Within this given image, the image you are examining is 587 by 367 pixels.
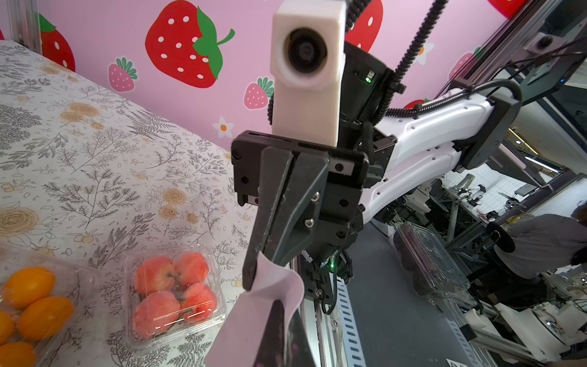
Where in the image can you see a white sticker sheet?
[251,320]

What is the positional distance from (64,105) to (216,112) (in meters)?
0.297

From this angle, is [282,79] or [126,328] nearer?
[282,79]

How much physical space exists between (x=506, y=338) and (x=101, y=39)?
133.7 cm

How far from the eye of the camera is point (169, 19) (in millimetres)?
472

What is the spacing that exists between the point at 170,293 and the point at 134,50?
570 millimetres

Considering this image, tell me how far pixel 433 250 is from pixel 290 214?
0.609 m

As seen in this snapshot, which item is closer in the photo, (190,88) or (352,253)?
(352,253)

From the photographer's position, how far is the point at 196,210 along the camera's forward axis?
14.69 inches

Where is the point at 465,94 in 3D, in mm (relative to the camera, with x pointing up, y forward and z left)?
(130, 298, -260)

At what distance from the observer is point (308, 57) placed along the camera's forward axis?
0.386 feet

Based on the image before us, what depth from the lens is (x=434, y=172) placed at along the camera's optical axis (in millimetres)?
334

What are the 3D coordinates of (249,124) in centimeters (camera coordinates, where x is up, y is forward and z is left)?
(17.5, 58.8, 10.5)

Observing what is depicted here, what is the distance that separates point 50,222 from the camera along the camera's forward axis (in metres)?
0.250

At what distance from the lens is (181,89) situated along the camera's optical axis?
1.794 feet

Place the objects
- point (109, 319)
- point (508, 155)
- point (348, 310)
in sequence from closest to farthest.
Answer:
1. point (109, 319)
2. point (348, 310)
3. point (508, 155)

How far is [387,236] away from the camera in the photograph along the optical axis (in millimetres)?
660

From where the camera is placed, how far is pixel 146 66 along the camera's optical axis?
1.715 feet
